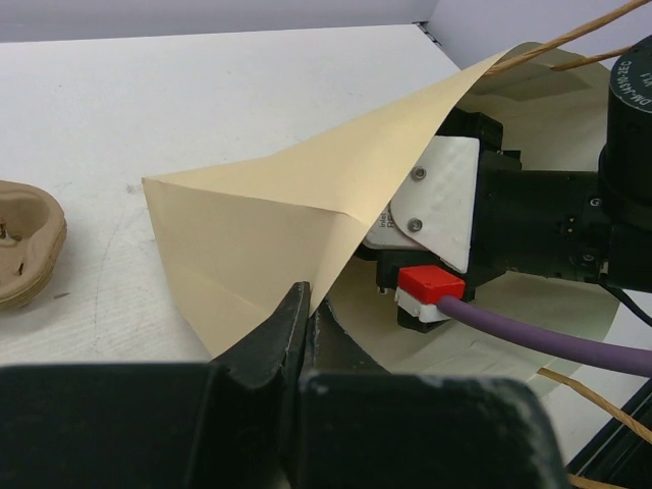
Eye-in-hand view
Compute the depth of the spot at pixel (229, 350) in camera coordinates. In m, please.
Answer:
0.086
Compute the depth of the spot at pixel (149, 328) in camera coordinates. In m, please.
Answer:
0.343
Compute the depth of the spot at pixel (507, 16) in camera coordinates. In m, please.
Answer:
0.711
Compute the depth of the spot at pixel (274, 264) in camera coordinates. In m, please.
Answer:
0.181
